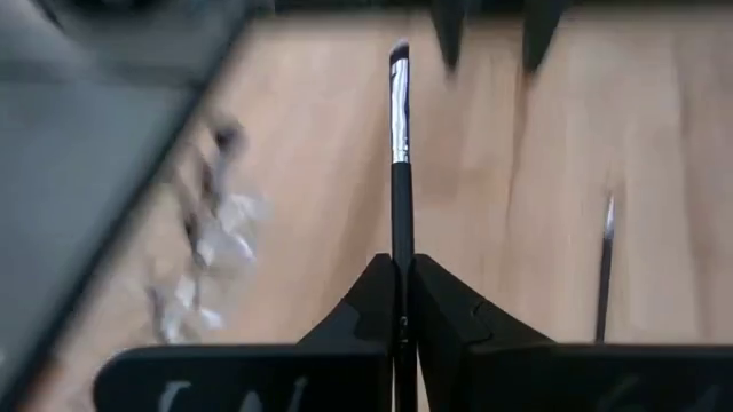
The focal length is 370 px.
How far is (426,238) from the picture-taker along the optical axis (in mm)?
312

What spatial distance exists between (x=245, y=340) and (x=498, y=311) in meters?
0.280

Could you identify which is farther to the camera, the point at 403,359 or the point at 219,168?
the point at 219,168

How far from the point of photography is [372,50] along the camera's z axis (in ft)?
1.421

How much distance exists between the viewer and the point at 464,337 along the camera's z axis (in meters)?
0.061

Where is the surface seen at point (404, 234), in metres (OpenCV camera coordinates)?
(0.010, 0.007, 0.102)

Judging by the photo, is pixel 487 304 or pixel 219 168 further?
pixel 219 168

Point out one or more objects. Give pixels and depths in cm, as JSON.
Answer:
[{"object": "brush", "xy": [400, 127], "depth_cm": 11.2}]

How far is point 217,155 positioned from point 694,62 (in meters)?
0.478

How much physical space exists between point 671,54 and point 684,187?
14.7 cm

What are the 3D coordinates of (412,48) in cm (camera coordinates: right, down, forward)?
(4.9, -18.3, 42.1)

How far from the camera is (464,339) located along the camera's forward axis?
0.200 ft

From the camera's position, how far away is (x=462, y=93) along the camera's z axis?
0.376m

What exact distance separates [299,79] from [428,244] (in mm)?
258

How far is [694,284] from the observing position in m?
0.256

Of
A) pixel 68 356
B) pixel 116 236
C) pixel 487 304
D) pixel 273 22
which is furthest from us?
pixel 273 22

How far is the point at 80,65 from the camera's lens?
6.761 ft

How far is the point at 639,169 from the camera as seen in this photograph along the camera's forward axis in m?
0.302
